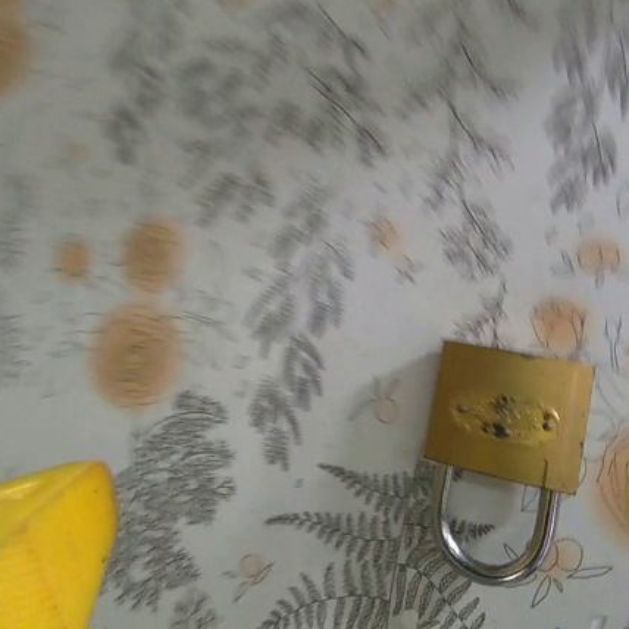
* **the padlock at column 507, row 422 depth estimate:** 174 millimetres
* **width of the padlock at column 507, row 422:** 46 millimetres
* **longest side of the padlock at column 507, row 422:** 73 millimetres
